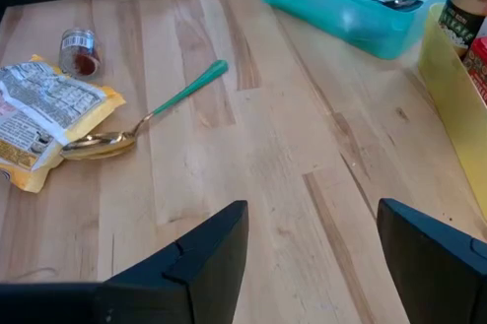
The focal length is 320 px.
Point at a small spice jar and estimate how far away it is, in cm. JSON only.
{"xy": [78, 50], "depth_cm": 36.4}
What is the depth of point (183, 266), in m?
0.064
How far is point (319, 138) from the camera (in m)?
0.326
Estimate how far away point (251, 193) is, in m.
0.287
